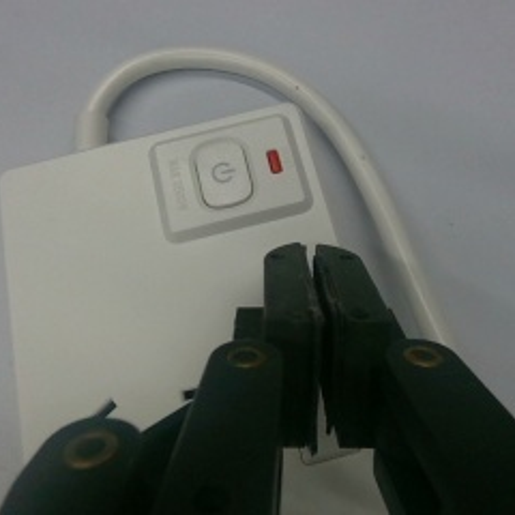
The estimated width of the switch located at 219,157 is 0.5 inches.
Side to side, the width of the power strip is about 3.3 inches.
The distance of the power strip located at 146,219 from the small red light located at 275,166 is about 1.4 inches.
